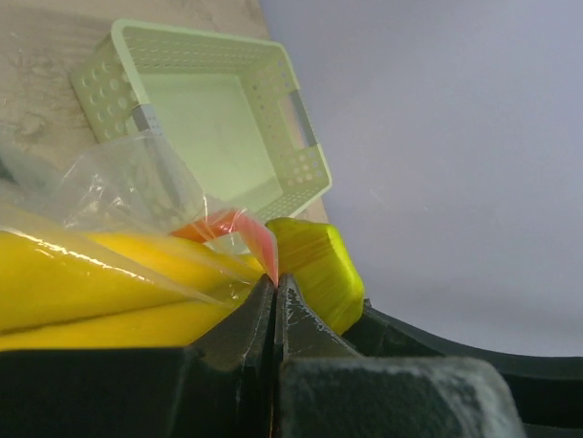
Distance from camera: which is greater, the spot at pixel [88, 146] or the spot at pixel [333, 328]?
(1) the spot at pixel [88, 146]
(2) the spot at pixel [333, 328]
(1) the spot at pixel [88, 146]
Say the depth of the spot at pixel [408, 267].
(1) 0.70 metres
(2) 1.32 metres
(1) 0.70 metres
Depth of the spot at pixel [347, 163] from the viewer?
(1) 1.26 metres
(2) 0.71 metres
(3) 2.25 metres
(2) 0.71 metres
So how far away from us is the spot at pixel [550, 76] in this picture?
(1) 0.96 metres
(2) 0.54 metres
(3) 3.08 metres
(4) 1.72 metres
(2) 0.54 metres
